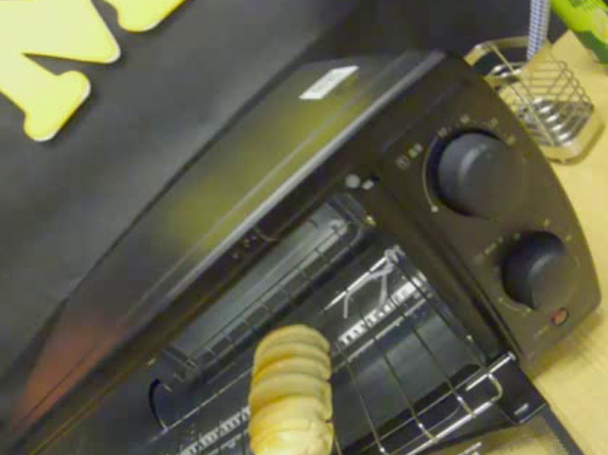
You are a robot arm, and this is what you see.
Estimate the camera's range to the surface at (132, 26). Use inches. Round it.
Around 21 in
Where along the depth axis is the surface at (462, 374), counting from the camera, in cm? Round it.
Around 23 cm
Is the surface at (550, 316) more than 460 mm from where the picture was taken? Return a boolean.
False
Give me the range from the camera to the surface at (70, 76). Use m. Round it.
Around 0.52 m
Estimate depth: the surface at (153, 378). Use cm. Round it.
Around 35 cm
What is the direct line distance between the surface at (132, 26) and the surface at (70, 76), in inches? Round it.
Around 4 in
